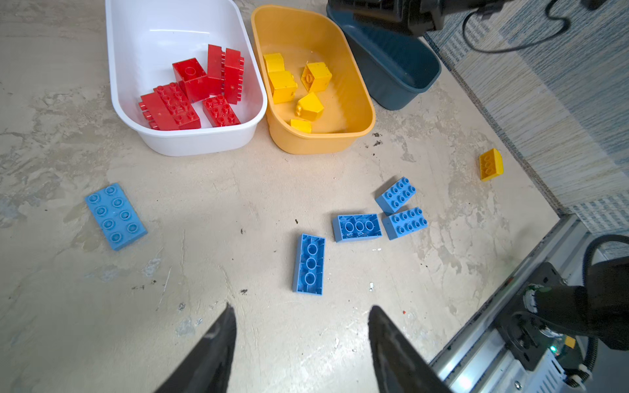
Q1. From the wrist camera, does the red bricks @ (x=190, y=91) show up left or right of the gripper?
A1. Left.

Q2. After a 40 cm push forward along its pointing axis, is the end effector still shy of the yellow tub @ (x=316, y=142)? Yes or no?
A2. No

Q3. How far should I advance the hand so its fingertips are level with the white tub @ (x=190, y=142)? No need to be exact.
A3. Something like 7 in.

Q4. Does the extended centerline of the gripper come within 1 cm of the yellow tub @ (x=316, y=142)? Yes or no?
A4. No

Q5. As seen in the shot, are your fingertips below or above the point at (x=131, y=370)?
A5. In the shot, the fingertips are above the point at (x=131, y=370).

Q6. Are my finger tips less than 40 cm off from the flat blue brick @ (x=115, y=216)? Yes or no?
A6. Yes

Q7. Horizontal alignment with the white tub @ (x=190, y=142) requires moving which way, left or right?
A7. Should be left.

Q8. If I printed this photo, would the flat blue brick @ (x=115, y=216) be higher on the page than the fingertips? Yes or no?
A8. Yes.

